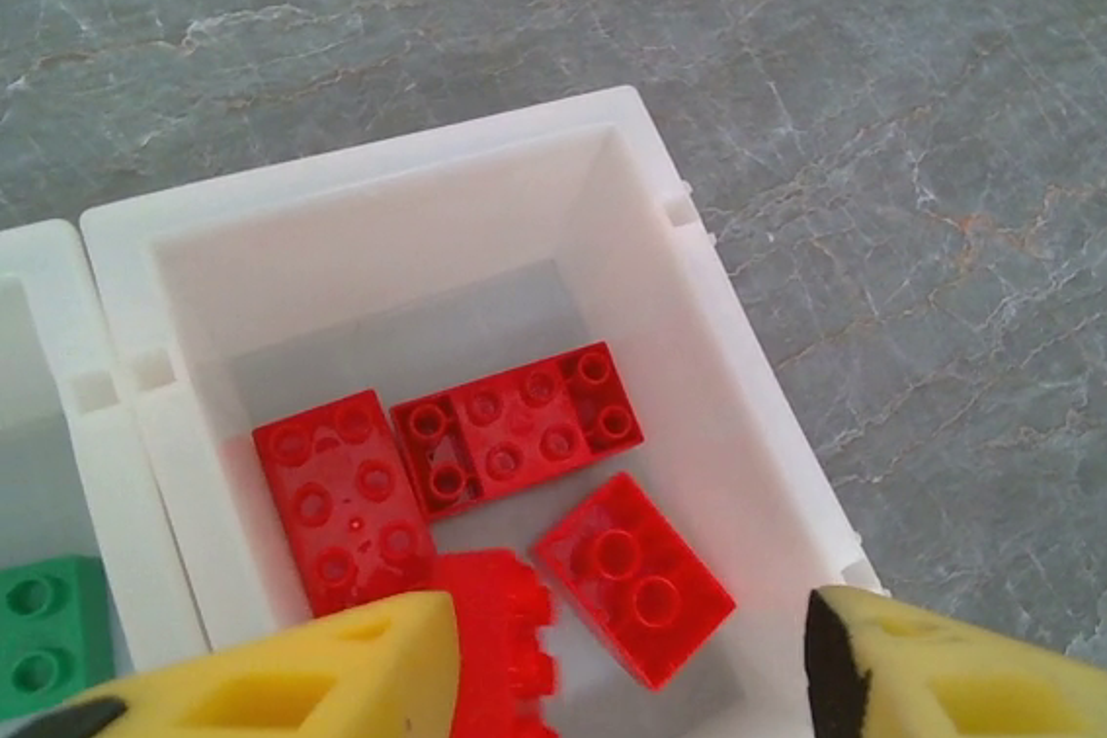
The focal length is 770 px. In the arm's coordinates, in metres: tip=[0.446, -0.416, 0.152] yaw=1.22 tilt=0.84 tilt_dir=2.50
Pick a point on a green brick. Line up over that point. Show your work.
Green brick: pixel (40, 637)
Where the gripper would land: (486, 626)
Gap right in the picture ≈ -0.100 m
Gap up in the picture ≈ -0.001 m
Picture right, in the arm's axes = (cos(yaw), sin(yaw)) = (cos(1.22), sin(1.22)) = (0.344, 0.939)
Picture up, in the arm's axes = (-sin(yaw), cos(yaw)) = (-0.939, 0.344)
Move = gap right · picture right + gap up · picture up = -0.100 · (0.344, 0.939) + (-0.001) · (-0.939, 0.344) = (-0.033, -0.094) m
Goal = tip + move = (0.446, -0.416) + (-0.033, -0.094) = (0.413, -0.510) m
Length of the move = √((-0.033)² + (-0.094)²) = 0.100 m
Lined up already (within 0.02 m)? 0.100 ≥ 0.02, so no
